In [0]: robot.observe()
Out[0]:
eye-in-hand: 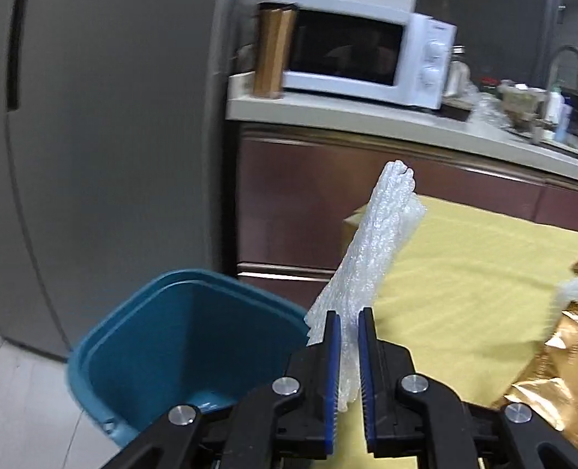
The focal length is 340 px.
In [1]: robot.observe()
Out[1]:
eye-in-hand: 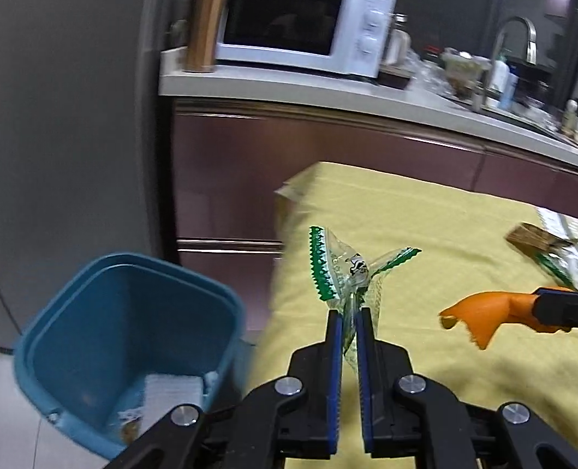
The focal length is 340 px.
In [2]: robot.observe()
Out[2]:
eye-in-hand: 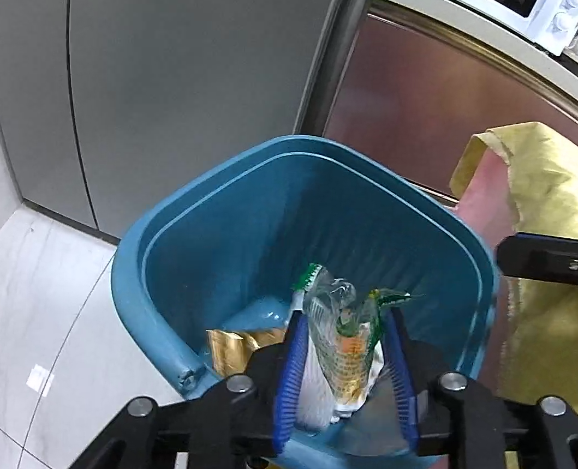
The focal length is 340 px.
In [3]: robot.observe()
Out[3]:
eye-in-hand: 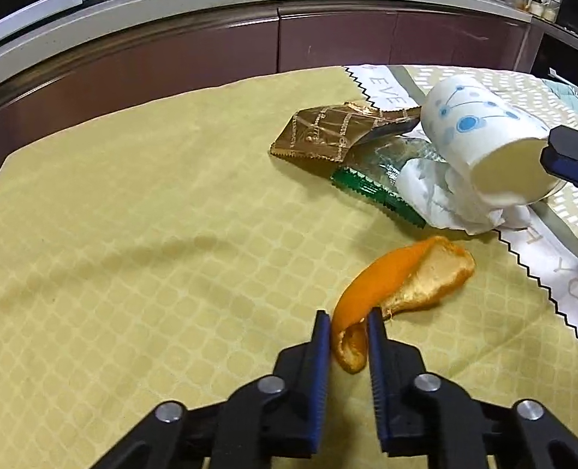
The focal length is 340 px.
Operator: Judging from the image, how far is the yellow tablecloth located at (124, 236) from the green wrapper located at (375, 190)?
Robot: 140mm.
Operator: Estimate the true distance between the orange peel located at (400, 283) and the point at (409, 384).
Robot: 61mm.
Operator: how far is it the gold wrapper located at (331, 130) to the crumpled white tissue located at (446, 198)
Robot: 81mm.
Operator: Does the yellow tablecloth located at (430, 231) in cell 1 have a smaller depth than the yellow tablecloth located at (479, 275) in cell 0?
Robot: No.
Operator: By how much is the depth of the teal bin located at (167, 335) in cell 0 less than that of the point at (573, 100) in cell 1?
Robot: 907mm.
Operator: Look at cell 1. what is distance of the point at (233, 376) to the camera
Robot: 261mm.
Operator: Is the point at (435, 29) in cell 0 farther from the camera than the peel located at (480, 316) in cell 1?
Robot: Yes.
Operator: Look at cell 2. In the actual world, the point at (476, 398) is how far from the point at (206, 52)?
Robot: 559mm.
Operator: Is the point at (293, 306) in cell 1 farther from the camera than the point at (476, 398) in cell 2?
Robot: Yes.
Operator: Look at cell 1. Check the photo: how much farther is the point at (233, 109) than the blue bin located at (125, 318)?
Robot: 251mm.
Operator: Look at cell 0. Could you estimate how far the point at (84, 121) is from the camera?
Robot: 537mm.
